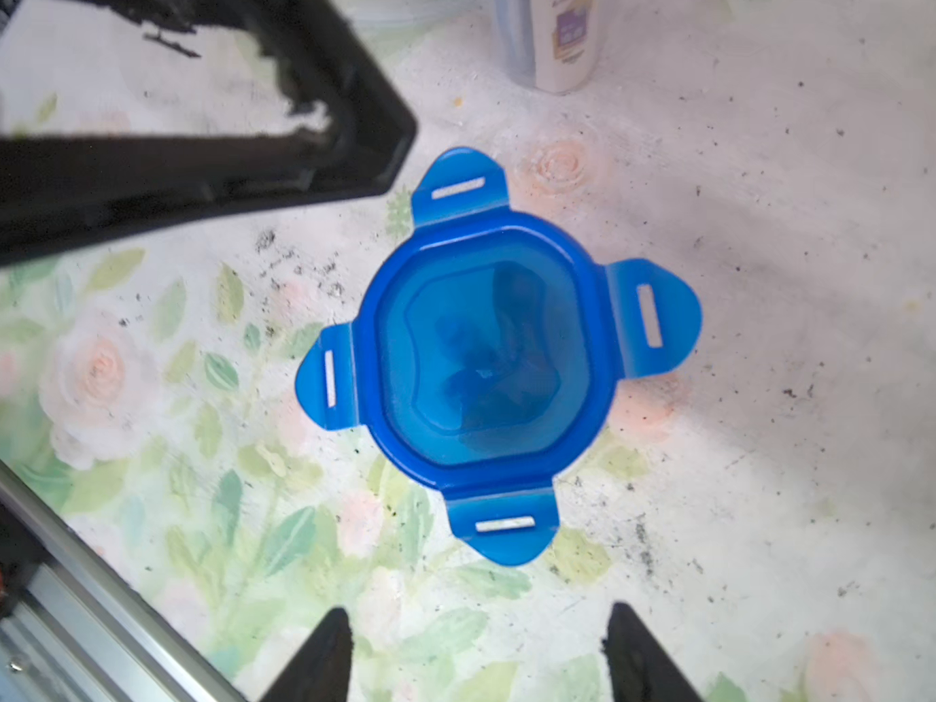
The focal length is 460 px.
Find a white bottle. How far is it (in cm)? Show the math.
Position in the image: (563, 6)
Endpoints: (493, 15), (610, 15)
Apparent span = 610 - 493 = 117 px
Actual span ≈ 6.9 cm
Depth = focal length * actual span / apparent span = 460 * 6.9 / 117 = 27.1 cm
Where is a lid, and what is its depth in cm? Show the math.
Position in the image: (484, 353)
Endpoints: (415, 479), (573, 239)
Apparent span = sqrt((573 - 415)^2 + (479 - 239)^2) = 287 px
Actual span ≈ 8.3 cm
Depth = focal length * actual span / apparent span = 460 * 8.3 / 287 = 13.3 cm
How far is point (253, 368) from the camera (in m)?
0.32
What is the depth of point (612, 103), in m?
0.30
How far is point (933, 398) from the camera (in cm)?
24.2
